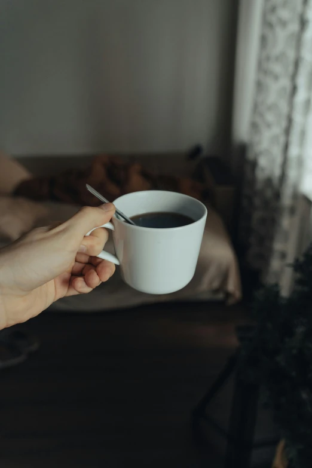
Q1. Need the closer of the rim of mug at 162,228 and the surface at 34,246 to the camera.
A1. rim of mug at 162,228

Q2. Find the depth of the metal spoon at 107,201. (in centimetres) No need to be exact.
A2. 48

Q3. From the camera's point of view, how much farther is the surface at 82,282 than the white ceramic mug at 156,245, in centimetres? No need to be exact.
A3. 23

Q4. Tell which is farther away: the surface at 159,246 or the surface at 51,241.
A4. surface at 51,241

